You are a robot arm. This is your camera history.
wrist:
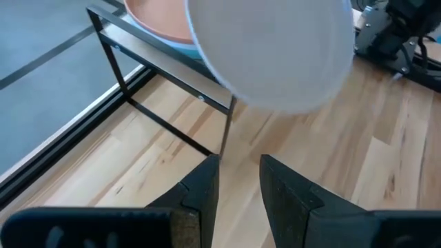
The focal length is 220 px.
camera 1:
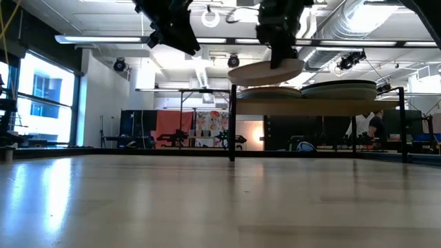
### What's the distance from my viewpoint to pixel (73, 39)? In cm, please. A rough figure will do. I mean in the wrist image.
Somewhere near 167 centimeters.

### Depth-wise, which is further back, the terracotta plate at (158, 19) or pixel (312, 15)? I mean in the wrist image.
The more distant is the terracotta plate at (158, 19).

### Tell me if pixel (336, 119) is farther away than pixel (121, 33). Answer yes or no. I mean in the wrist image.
Yes

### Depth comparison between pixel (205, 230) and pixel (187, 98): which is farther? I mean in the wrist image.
I think pixel (187, 98).

